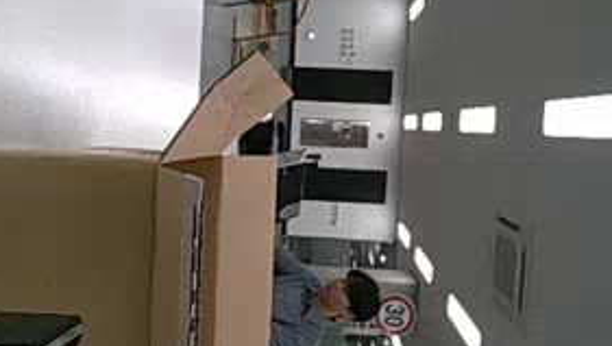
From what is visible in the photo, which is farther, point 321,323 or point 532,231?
point 532,231

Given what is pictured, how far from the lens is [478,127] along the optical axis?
17.861 ft

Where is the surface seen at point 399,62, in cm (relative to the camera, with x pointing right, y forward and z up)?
(195.5, 971.0, 232.9)

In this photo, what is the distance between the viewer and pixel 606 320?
2.86m

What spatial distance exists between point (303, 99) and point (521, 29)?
6.34 meters

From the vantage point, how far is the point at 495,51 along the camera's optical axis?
4949mm

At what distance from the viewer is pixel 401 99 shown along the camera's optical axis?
32.297 ft

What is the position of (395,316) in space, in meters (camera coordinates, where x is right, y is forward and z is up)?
(0.946, 5.068, -1.518)

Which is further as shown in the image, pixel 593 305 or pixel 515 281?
pixel 515 281

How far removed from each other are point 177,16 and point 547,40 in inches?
153.24

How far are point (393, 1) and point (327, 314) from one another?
8.78 m

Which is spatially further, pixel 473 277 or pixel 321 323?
pixel 473 277

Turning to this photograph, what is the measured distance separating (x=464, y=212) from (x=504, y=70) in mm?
1906

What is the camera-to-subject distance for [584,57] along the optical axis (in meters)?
3.17

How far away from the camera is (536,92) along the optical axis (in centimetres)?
391.1

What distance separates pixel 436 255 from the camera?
7.12 m

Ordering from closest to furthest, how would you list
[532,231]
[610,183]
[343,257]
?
[610,183] < [532,231] < [343,257]

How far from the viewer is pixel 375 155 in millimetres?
10175

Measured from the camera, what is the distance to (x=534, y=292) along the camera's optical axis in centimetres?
383.2

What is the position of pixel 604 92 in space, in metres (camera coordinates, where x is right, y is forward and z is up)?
(1.894, 2.930, 0.513)

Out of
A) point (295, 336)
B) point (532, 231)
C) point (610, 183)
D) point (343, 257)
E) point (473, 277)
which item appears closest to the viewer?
point (295, 336)

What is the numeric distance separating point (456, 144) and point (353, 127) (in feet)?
13.24

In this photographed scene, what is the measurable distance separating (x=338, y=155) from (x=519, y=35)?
244.65 inches
